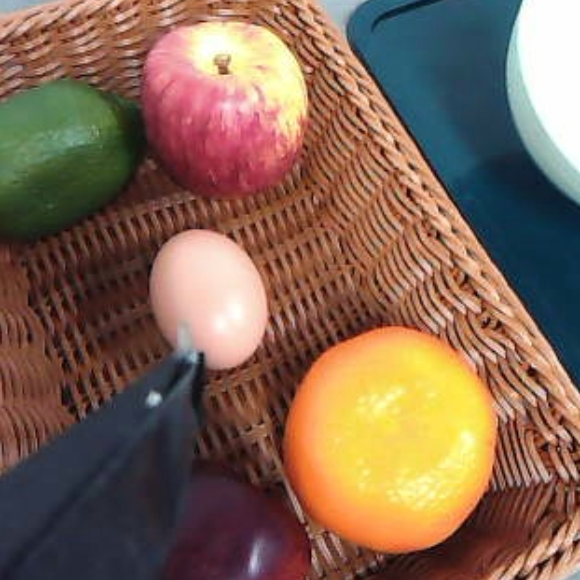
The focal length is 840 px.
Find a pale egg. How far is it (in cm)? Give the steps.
Pixel: (209, 299)
Opposite edges: (153, 264), (265, 331)
Size in the image = sqrt((265 - 153)^2 + (331 - 264)^2) = 131 px
Real size: about 5.2 cm
Depth = focal length * real size / size in the image = 840 * 5.2 / 131 = 33.3 cm
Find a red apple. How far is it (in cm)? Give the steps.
Pixel: (222, 109)
Opposite edges: (224, 21), (224, 196)
Size in the image = 196 - 21 = 175 px
Real size: about 7.6 cm
Depth = focal length * real size / size in the image = 840 * 7.6 / 175 = 36.5 cm
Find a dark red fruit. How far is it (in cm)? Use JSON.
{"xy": [239, 558], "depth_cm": 26.7}
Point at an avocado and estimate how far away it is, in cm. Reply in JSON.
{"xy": [38, 157], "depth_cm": 33.5}
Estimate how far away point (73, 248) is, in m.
0.373
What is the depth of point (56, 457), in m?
0.094
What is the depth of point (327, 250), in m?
0.389
